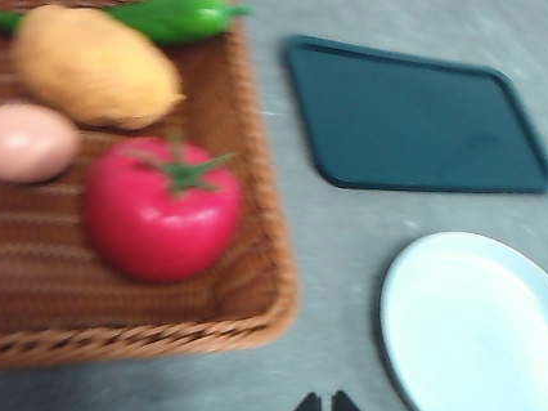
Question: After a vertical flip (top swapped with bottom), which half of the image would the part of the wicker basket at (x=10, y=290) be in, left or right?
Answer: left

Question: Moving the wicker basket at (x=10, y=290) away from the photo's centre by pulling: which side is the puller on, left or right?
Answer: left

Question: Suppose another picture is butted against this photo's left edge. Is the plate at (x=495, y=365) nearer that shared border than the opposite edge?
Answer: no

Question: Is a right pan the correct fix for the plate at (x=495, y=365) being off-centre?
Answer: yes

